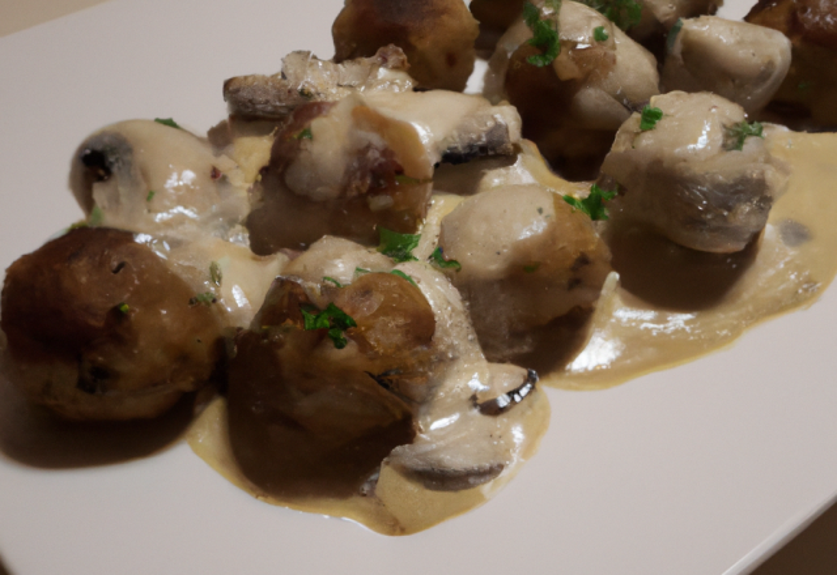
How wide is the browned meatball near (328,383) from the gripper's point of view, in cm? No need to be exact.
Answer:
4cm.
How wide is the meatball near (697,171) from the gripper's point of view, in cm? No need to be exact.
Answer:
3cm.
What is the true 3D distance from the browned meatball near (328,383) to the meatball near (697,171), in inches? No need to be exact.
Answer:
3in.
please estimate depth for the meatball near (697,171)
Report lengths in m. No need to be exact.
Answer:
0.20m.
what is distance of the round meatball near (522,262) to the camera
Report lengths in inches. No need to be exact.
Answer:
8in.
